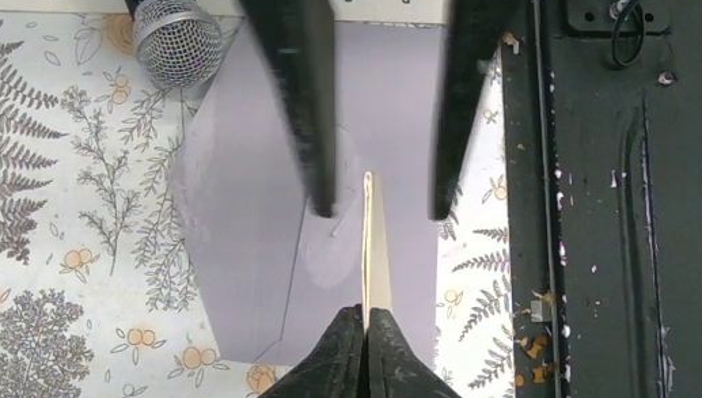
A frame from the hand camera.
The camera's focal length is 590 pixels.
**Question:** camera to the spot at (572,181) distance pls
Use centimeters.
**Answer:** Its depth is about 37.1 centimeters.

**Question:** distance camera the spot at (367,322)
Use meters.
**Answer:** About 0.128 meters.

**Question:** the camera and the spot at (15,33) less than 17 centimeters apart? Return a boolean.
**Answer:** false

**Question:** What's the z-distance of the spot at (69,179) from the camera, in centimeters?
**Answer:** Around 36.8 centimeters.

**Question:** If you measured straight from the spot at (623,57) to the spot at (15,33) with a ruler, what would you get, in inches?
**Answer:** It's about 15.4 inches.

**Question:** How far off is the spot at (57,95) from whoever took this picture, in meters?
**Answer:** The depth is 0.378 meters.

